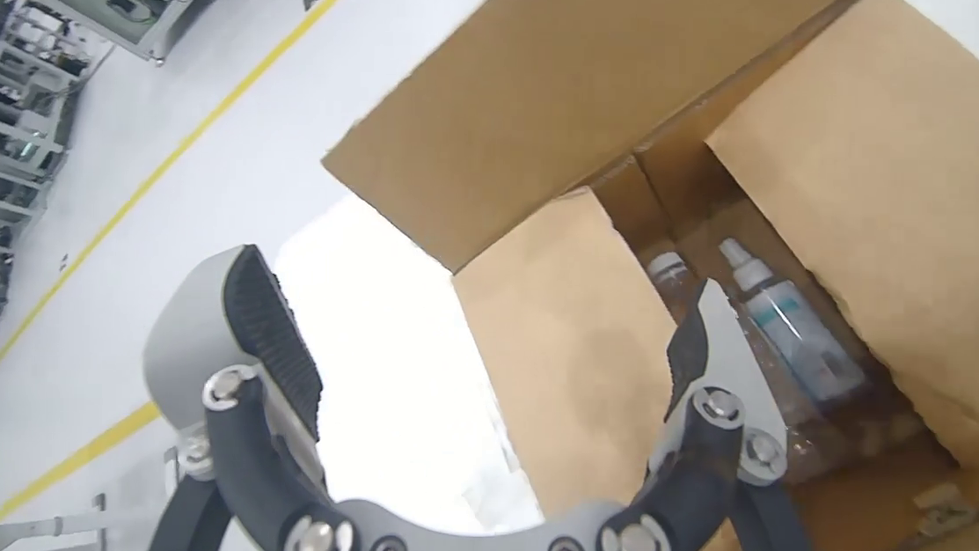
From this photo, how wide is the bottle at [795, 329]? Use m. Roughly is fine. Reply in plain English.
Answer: The width of the bottle at [795, 329] is 0.04m.
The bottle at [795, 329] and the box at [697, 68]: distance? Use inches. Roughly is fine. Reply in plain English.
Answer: The vector from the bottle at [795, 329] to the box at [697, 68] has a length of 8in.
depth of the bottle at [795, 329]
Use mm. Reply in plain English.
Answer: Looking through the camera, the bottle at [795, 329] is about 311mm away.
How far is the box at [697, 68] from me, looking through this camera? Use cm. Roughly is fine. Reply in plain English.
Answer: In camera coordinates, the box at [697, 68] has a depth of 26cm.
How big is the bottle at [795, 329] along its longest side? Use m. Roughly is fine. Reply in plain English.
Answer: Measured end to end, the bottle at [795, 329] is approximately 0.15m.
